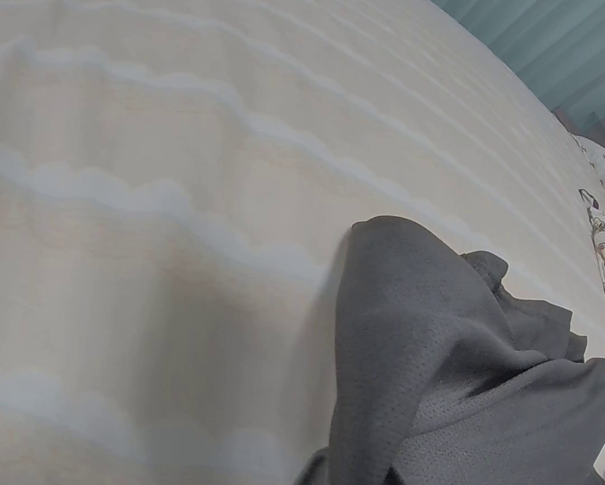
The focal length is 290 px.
Out of the spot at pixel column 374, row 208 and the spot at pixel column 201, row 252, the one further from the camera is the spot at pixel column 374, row 208.
For the spot at pixel column 258, row 308 versus the spot at pixel column 412, row 217, closer to the camera is the spot at pixel column 258, row 308.
The camera is separated from the spot at pixel column 307, row 71 by 21cm.
Straight-line distance, the spot at pixel column 500, row 173 to the spot at pixel column 258, row 308: 31cm.
Of the two, the spot at pixel column 243, row 368 and the spot at pixel column 500, row 173, the one nearest the camera is the spot at pixel column 243, row 368.
